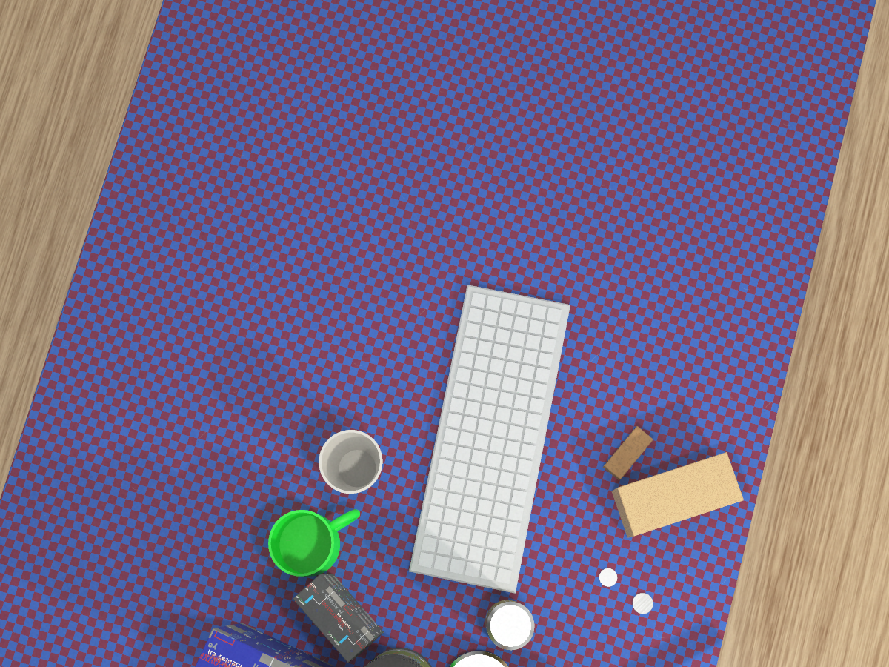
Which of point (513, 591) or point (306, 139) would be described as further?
point (306, 139)

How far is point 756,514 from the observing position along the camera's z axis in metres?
2.478

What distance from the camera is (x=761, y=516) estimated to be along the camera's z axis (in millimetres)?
2477

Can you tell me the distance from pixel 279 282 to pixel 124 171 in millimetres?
248

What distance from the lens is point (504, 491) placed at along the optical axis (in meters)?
1.733

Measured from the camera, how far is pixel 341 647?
155.8cm

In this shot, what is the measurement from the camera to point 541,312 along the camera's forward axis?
5.805 ft

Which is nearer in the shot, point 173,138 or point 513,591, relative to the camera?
point 513,591

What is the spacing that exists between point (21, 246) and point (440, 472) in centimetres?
117.3

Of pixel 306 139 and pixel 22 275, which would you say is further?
pixel 22 275

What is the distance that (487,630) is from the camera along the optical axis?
1594 mm

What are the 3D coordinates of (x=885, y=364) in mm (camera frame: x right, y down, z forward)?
(774, 54, 2519)

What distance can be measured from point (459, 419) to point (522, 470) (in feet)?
0.324

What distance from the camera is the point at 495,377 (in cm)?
175.6

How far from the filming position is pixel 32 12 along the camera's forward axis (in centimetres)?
265.2

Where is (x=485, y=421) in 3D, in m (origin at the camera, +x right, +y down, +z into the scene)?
(0.050, 0.107, 1.748)

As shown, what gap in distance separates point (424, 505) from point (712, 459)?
0.347 meters

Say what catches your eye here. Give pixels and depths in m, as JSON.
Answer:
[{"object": "cup", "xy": [350, 462], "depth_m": 1.755}, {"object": "coin", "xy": [607, 577], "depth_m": 1.728}]
